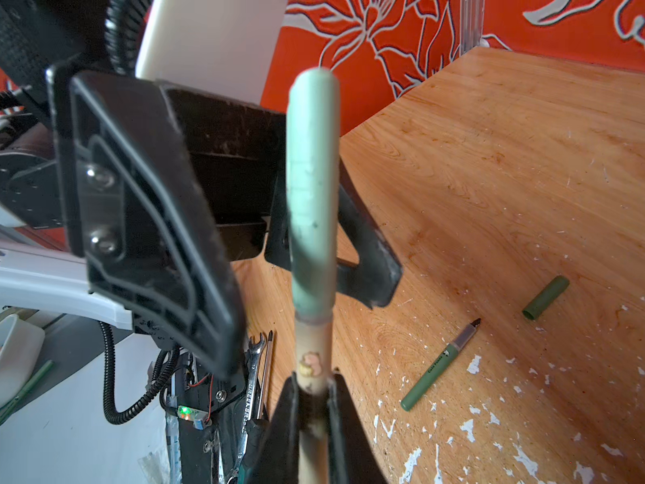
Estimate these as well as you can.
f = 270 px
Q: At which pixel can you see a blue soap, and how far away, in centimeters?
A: Blue soap not found.
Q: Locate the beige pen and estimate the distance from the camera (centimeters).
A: (313, 359), 7.5 centimeters
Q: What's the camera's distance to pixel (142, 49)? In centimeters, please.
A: 9.0 centimeters.
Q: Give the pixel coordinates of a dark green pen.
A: (434, 372)
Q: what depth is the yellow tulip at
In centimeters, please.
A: Not visible.
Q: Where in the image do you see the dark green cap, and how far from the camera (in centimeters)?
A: (545, 298), 29.5 centimeters
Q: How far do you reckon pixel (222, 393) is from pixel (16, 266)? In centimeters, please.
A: 25.4 centimeters.
